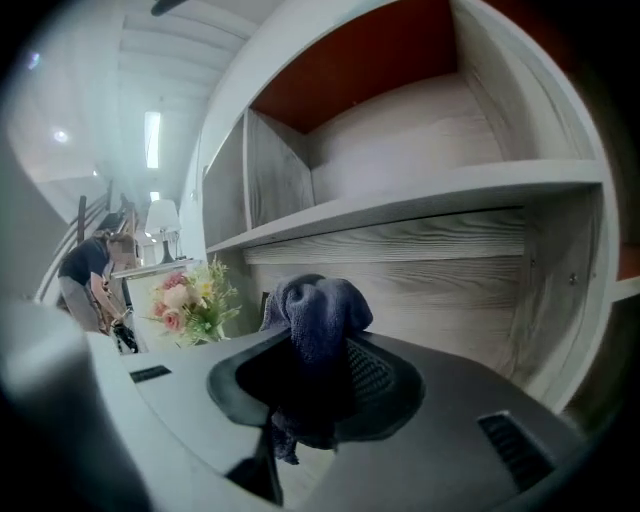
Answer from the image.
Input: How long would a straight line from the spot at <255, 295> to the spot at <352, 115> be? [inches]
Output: about 21 inches
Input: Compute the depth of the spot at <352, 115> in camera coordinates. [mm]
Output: about 192 millimetres
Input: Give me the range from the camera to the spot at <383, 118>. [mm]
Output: about 165 millimetres
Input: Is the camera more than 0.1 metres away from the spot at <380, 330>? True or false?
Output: true
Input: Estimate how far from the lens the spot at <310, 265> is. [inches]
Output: about 12 inches
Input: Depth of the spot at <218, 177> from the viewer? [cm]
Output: about 37 centimetres
